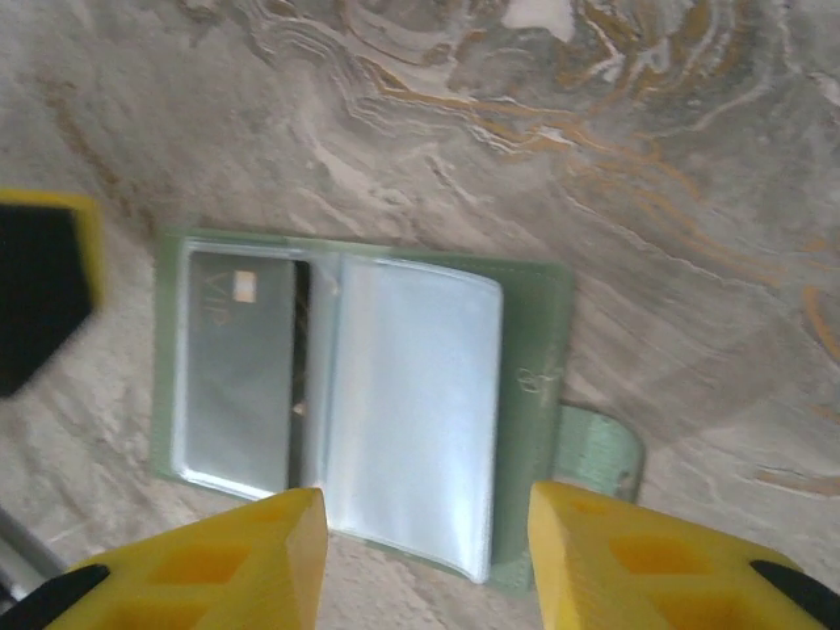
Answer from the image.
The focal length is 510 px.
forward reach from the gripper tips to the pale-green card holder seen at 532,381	6.4 centimeters
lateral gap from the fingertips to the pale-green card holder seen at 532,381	3.3 centimeters to the right
